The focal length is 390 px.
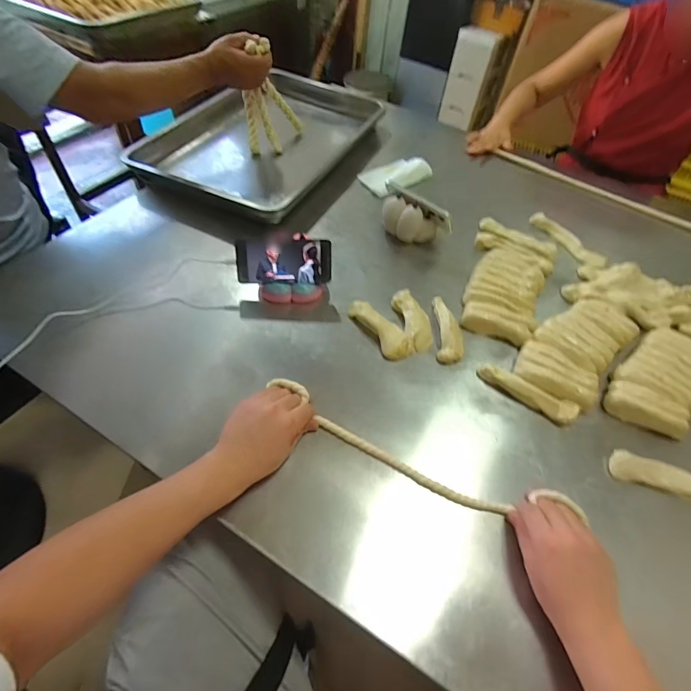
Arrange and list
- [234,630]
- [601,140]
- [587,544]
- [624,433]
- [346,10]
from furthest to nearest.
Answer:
1. [346,10]
2. [601,140]
3. [624,433]
4. [234,630]
5. [587,544]

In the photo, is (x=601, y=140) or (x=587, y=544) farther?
(x=601, y=140)

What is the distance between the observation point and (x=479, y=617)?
0.436m

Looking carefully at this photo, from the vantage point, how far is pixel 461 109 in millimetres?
2063

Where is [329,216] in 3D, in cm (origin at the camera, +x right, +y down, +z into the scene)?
(-3.6, -28.7, 85.6)

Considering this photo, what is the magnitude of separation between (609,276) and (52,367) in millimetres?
1038

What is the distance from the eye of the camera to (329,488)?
1.682 feet

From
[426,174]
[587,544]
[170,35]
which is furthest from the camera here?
[170,35]

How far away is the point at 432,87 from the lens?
2145 mm

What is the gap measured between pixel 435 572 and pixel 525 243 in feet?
2.209

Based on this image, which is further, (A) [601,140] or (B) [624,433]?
(A) [601,140]

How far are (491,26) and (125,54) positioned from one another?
1.734m

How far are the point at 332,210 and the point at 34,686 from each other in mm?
1187

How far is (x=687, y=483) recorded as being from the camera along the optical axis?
1.737 feet

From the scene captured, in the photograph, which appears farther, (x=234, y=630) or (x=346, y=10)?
(x=346, y=10)

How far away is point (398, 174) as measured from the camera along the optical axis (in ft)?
2.946

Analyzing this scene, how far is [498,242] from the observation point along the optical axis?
32.77 inches

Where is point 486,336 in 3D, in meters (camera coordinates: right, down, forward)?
(0.242, -0.015, 0.663)

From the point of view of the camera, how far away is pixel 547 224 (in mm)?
856

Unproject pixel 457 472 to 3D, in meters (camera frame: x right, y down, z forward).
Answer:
(0.156, 0.177, 0.539)

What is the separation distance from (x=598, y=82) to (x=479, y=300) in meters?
0.925

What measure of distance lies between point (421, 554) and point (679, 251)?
3.569 ft

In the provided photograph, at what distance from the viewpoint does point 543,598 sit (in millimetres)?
414
